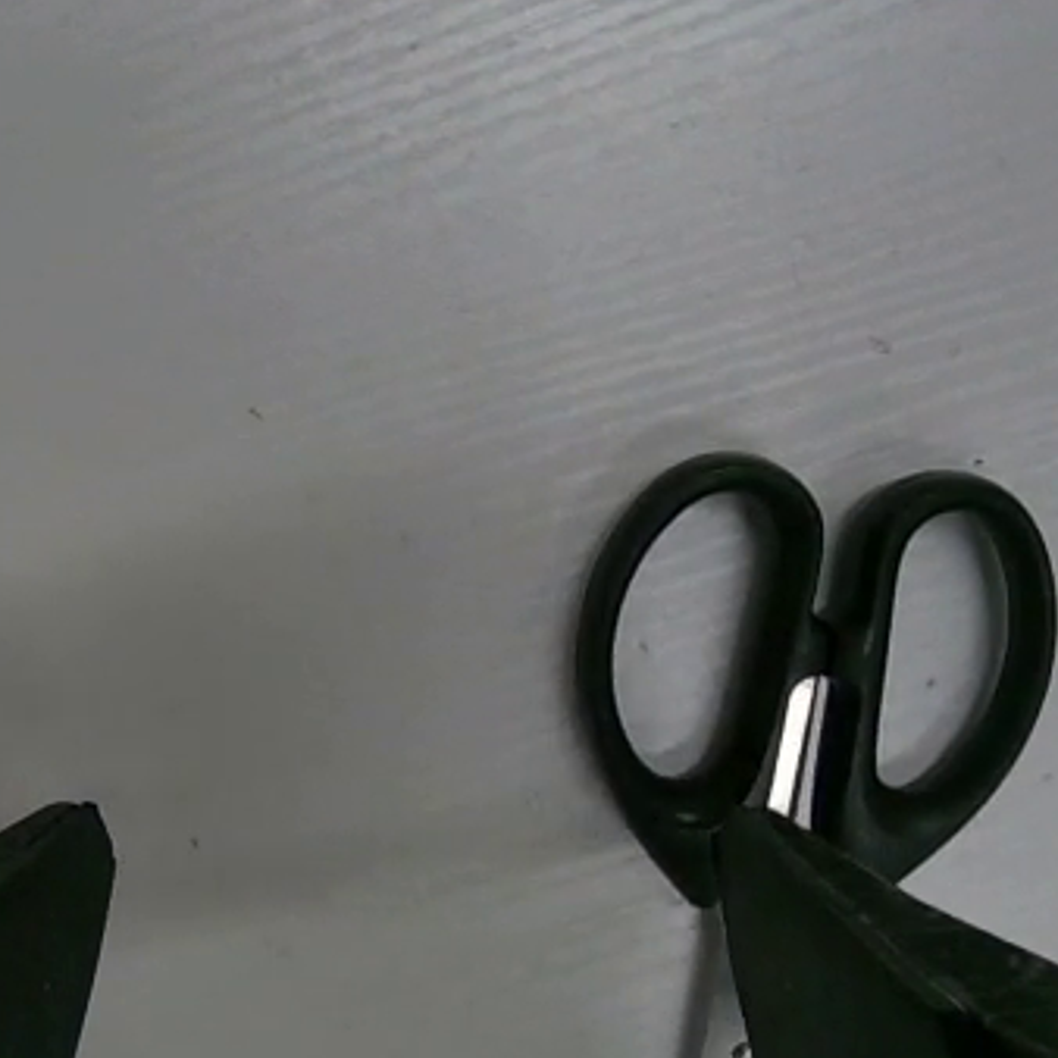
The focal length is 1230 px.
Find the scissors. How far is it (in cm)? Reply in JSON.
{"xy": [787, 755], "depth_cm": 16.4}
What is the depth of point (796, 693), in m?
0.161
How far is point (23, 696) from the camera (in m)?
0.158
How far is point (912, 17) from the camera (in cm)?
14.5
